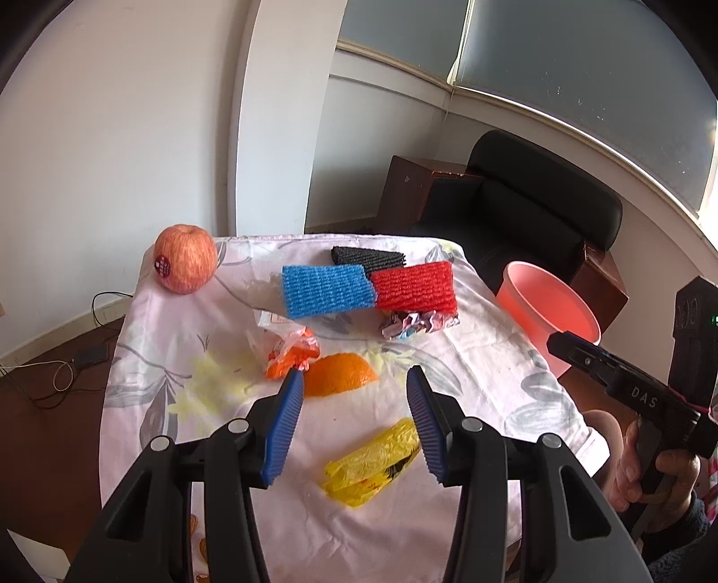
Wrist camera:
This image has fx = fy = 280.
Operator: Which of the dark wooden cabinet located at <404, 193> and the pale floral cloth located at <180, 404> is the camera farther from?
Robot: The dark wooden cabinet
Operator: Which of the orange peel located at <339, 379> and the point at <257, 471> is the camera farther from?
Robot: The orange peel located at <339, 379>
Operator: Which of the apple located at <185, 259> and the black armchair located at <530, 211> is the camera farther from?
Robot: The black armchair
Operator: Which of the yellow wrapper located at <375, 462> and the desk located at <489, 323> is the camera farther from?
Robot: The desk
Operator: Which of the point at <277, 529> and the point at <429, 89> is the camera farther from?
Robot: The point at <429, 89>
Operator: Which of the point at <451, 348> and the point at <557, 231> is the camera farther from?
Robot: The point at <557, 231>
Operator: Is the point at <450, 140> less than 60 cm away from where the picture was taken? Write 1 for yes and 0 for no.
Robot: 0
